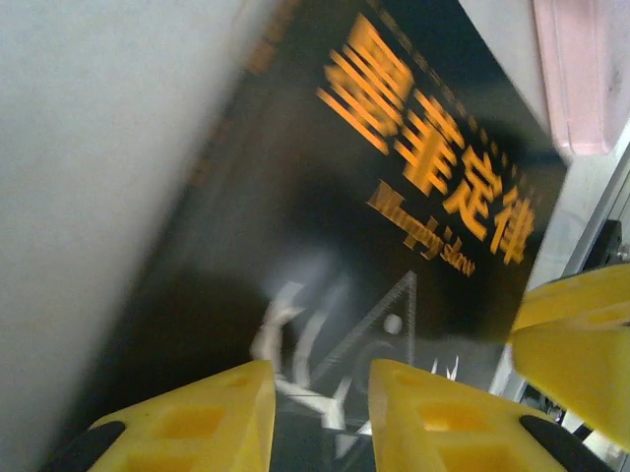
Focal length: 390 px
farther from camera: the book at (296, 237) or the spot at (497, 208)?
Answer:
the spot at (497, 208)
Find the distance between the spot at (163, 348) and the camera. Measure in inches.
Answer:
3.5 inches
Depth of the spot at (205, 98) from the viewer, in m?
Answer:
0.090 meters
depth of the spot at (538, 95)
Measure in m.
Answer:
0.207 meters
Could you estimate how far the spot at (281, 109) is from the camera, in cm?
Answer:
9.6 centimeters
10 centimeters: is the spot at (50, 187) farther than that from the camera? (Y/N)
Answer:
N
